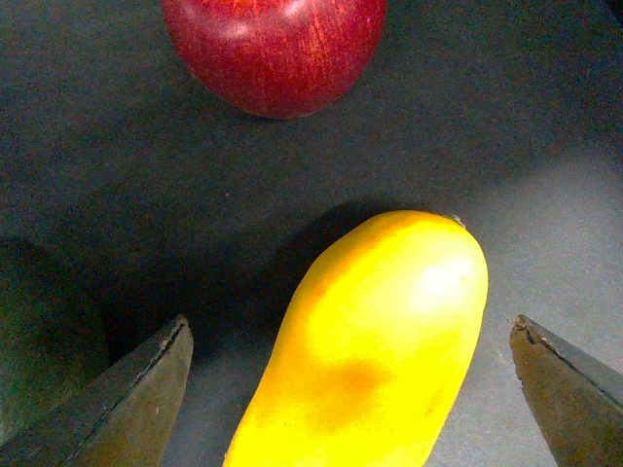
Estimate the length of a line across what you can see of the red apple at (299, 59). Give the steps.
Actual size ≈ 7.0 cm
Edges: (181, 59), (370, 59)
Size in pixels = 370 − 181 = 189 px
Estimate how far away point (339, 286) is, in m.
0.113
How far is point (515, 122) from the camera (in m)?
0.174
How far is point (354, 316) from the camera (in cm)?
10.9
